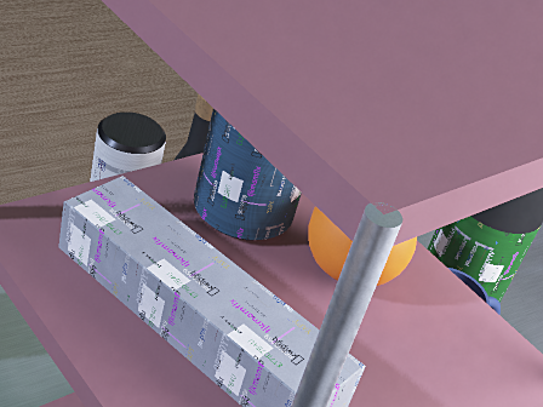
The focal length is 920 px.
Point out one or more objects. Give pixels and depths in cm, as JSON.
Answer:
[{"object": "box", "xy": [198, 301], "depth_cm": 50.3}]

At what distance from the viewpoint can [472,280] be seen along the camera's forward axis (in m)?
0.849

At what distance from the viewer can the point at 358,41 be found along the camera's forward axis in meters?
0.366

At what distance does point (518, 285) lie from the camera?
1.037 m

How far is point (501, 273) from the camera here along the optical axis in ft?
2.869

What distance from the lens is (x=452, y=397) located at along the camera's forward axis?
0.542 meters

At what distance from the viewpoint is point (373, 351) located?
55.7 cm

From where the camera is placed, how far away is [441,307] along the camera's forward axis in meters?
0.603

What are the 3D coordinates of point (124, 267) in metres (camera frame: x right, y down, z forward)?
(-0.084, 0.036, 0.526)

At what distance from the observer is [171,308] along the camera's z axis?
51.1 cm
